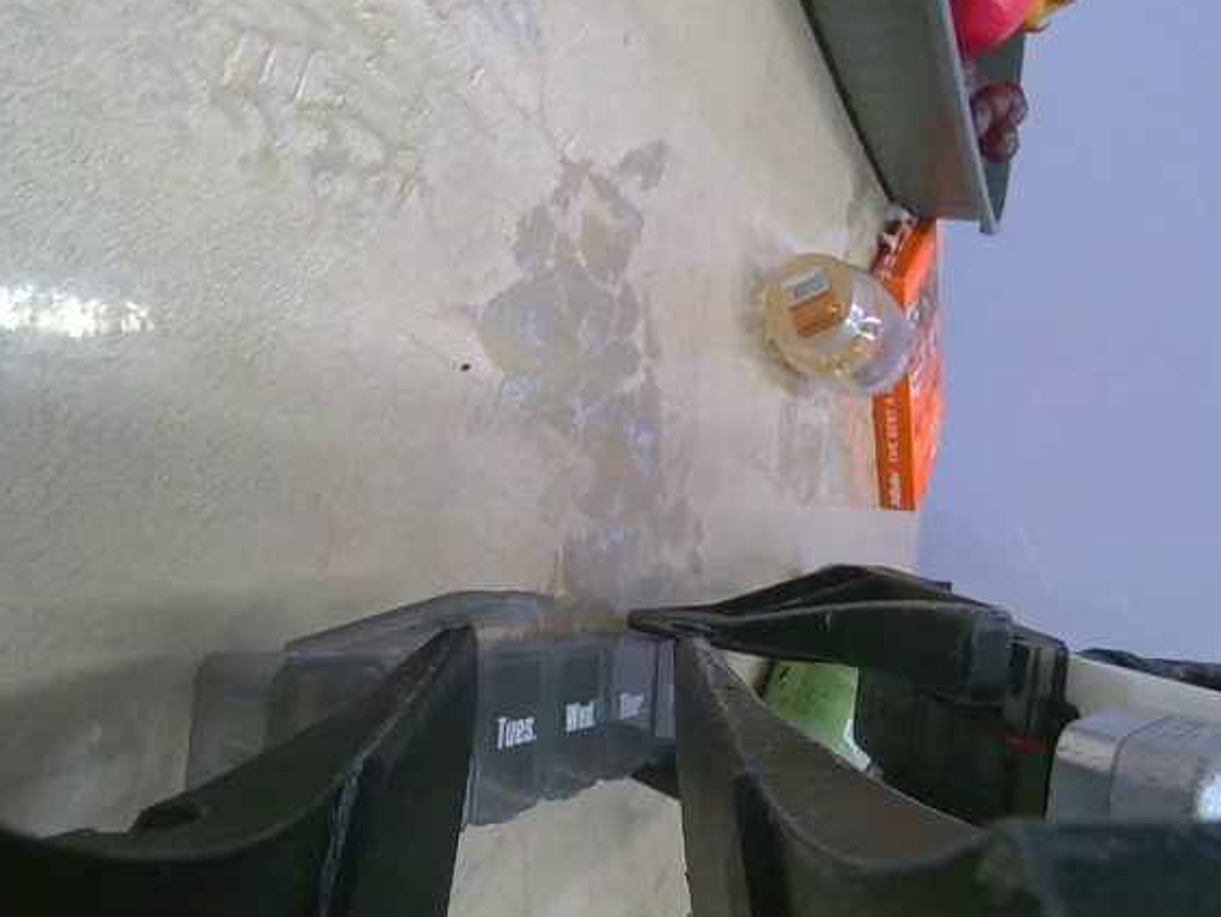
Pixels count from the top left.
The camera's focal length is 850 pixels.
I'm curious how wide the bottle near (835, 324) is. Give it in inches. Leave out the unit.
1.9
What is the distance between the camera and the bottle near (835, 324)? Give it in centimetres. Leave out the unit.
33.6
